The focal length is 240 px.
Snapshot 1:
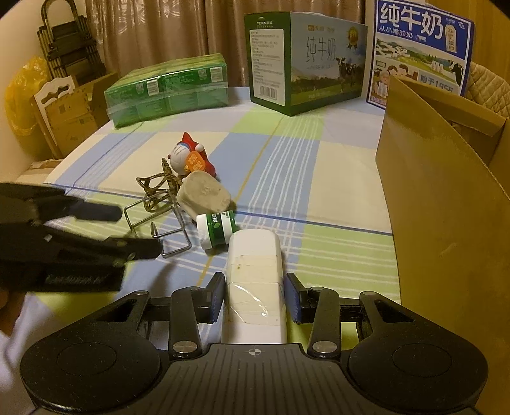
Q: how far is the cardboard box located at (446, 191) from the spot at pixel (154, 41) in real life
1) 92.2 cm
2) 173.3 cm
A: 2
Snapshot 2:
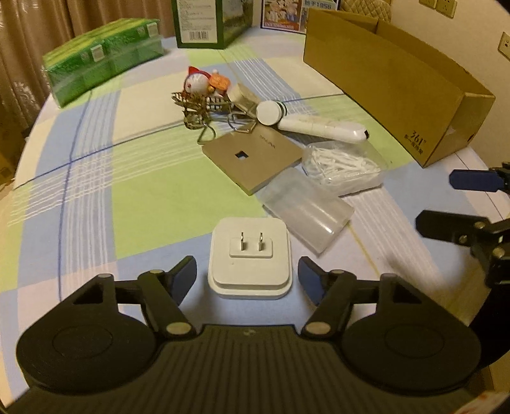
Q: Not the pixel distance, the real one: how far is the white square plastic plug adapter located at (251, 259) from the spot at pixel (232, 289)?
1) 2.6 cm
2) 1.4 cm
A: 1
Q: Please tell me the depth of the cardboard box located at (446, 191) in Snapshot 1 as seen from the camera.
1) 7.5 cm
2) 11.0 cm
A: 2
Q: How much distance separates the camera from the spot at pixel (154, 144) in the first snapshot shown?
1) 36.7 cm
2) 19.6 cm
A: 1
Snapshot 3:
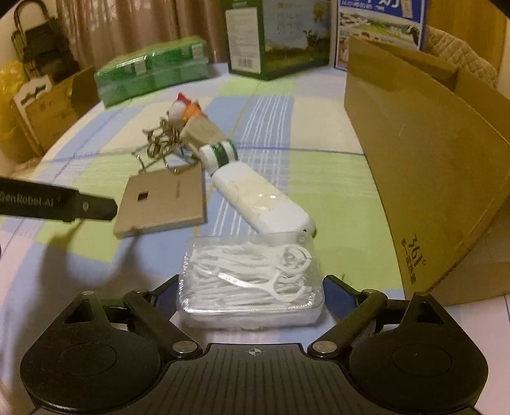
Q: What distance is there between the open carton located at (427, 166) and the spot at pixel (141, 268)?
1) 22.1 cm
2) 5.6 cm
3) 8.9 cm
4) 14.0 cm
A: 1
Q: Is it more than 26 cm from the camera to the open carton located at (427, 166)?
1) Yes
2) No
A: 2
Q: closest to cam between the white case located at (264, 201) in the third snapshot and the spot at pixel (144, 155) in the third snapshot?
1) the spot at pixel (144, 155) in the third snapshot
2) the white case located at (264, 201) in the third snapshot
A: 2
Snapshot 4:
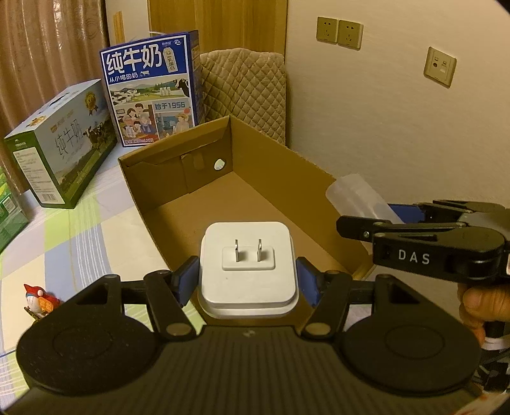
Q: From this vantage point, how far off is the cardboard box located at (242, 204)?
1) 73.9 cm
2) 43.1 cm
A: 2
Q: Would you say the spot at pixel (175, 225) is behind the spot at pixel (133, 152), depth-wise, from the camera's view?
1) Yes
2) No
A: 1
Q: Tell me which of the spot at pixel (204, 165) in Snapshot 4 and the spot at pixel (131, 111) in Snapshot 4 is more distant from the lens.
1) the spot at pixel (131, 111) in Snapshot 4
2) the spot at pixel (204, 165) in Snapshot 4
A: 1
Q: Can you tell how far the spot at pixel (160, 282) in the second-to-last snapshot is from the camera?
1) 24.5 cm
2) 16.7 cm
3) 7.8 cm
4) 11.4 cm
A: 2
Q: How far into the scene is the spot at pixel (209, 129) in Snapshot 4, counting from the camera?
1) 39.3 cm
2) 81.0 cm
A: 1
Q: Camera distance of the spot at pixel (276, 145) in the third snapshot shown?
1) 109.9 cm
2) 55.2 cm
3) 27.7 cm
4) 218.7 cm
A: 3
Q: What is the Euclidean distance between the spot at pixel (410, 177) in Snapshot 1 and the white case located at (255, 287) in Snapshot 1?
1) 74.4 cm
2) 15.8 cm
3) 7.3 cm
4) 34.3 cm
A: 2
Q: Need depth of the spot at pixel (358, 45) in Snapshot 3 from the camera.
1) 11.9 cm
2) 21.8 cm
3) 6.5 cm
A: 2
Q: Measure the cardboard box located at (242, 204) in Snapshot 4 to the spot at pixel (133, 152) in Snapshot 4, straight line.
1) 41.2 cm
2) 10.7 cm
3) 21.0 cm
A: 3
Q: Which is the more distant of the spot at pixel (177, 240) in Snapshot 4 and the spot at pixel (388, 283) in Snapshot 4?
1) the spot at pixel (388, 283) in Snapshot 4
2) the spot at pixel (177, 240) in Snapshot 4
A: 2
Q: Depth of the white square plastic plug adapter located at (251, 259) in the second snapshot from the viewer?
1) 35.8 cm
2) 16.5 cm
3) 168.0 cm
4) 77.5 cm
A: 2
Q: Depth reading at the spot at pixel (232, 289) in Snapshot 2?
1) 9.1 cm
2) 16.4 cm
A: 2
